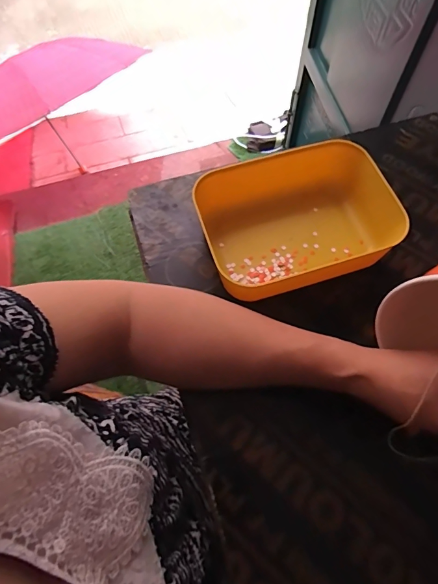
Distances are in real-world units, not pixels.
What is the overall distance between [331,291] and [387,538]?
21.4 cm

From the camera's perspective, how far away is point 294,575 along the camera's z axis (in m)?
0.29

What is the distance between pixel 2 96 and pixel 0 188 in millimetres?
608

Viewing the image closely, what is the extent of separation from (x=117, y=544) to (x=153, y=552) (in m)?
0.03

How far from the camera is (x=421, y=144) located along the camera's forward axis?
0.47 meters

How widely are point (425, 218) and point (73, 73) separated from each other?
4.653 feet

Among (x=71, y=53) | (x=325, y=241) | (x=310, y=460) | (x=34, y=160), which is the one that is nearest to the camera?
(x=310, y=460)

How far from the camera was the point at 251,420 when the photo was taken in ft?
1.11

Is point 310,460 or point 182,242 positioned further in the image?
point 182,242

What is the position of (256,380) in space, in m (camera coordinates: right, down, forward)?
(0.033, 0.077, 0.331)

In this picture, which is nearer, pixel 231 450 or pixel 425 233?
pixel 231 450

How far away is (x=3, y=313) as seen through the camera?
9.34 inches

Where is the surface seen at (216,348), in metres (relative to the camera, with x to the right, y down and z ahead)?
(-0.002, 0.047, 0.316)

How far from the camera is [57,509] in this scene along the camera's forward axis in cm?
20.9

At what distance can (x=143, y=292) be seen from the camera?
0.32 m

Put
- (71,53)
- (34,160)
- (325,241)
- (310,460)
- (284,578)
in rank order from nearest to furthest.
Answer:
(284,578) < (310,460) < (325,241) < (71,53) < (34,160)

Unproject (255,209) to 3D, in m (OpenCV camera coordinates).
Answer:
(0.043, -0.095, 0.439)

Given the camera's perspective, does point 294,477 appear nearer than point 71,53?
Yes

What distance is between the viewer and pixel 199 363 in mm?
324

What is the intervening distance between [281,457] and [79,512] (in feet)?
0.56

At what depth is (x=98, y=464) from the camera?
24.3 cm

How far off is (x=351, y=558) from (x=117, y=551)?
17.9 centimetres

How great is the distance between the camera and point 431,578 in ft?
0.96
